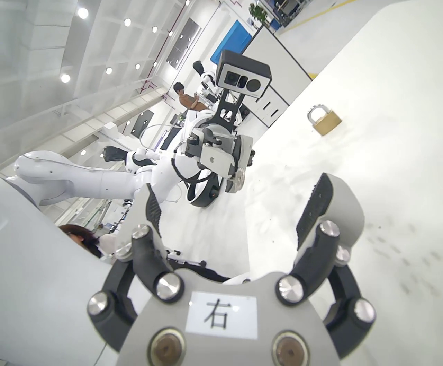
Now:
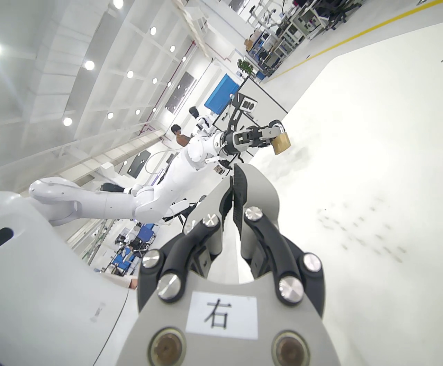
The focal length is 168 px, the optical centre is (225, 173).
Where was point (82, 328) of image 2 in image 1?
[84, 322]
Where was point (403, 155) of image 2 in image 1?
out of view
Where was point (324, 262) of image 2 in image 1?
[372, 300]
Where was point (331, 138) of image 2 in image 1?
[391, 121]
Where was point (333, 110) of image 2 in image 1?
[392, 78]
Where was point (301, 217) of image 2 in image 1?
hidden
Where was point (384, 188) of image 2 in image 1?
out of view
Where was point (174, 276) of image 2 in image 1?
on the gripper
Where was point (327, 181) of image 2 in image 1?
[384, 184]
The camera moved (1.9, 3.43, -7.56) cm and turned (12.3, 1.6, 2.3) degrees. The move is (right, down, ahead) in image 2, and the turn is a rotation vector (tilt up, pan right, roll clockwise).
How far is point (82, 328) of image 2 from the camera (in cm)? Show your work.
Same point in image 1: (84, 322)
Lens distortion: too large to triangulate
Depth ≈ 26.0 cm
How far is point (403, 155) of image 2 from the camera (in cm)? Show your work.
Same point in image 1: out of view, so can't triangulate
Depth ≈ 18.2 cm
